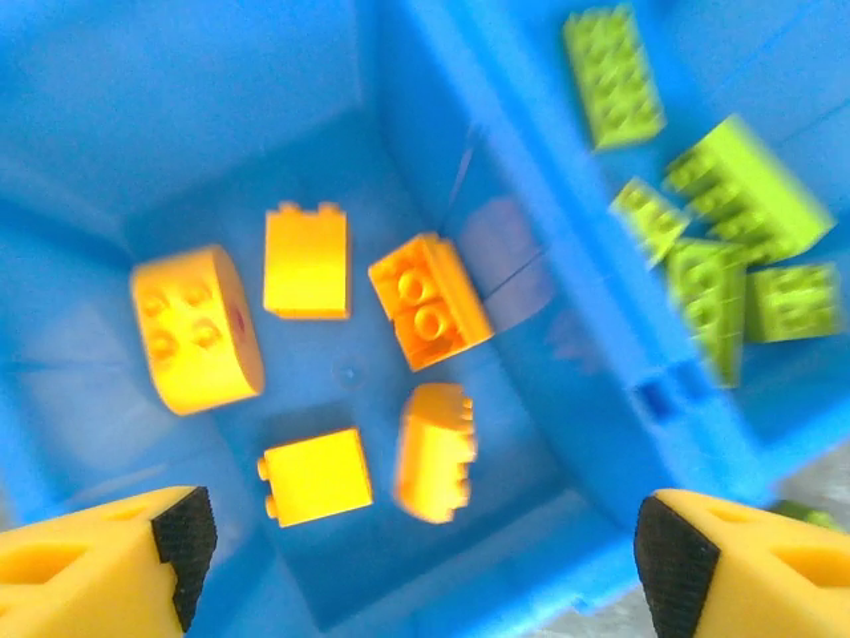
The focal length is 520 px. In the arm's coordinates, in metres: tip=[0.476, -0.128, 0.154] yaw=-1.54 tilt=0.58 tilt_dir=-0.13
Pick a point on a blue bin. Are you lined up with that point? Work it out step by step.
Blue bin: at (531, 253)
Where the gripper would land: (403, 453)
Gap right in the image ≈ 0.034 m
Gap up in the image ≈ 0.058 m
Image right, in the arm's axes = (cos(yaw), sin(yaw)) = (cos(-1.54), sin(-1.54)) = (0.031, -1.000)
Image up, in the arm's axes = (-sin(yaw), cos(yaw)) = (1.000, 0.031)
Move = gap right × image right + gap up × image up = 0.034 × (0.031, -1.000) + 0.058 × (1.000, 0.031) = (0.059, -0.032) m
New position = tip + move = (0.476, -0.128) + (0.059, -0.032) = (0.535, -0.160) m
Length of the move = √(0.059² + (-0.032)²) = 0.067 m
Lined up (within 0.02 m)? 0.067 ≥ 0.02, so no
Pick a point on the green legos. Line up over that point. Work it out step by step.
Green legos: at (724, 200)
Where the gripper would land: (403, 453)
Gap right in the image ≈ 0.141 m
Gap up in the image ≈ 0.100 m
Image right, in the arm's axes = (cos(yaw), sin(yaw)) = (cos(-1.54), sin(-1.54)) = (0.031, -1.000)
Image up, in the arm's axes = (-sin(yaw), cos(yaw)) = (1.000, 0.031)
Move = gap right × image right + gap up × image up = 0.141 × (0.031, -1.000) + 0.100 × (1.000, 0.031) = (0.104, -0.138) m
New position = tip + move = (0.476, -0.128) + (0.104, -0.138) = (0.580, -0.266) m
Length of the move = √(0.104² + (-0.138)²) = 0.173 m
Lined up to begin with (within 0.02 m)? 0.173 ≥ 0.02, so no
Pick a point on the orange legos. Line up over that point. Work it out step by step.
Orange legos: at (425, 299)
Where the gripper would land: (403, 453)
Gap right in the image ≈ 0.011 m
Gap up in the image ≈ 0.058 m
Image right, in the arm's axes = (cos(yaw), sin(yaw)) = (cos(-1.54), sin(-1.54)) = (0.031, -1.000)
Image up, in the arm's axes = (-sin(yaw), cos(yaw)) = (1.000, 0.031)
Move = gap right × image right + gap up × image up = 0.011 × (0.031, -1.000) + 0.058 × (1.000, 0.031) = (0.058, -0.009) m
New position = tip + move = (0.476, -0.128) + (0.058, -0.009) = (0.534, -0.137) m
Length of the move = √(0.058² + (-0.009)²) = 0.059 m
Lined up to begin with (within 0.02 m)? 0.059 ≥ 0.02, so no
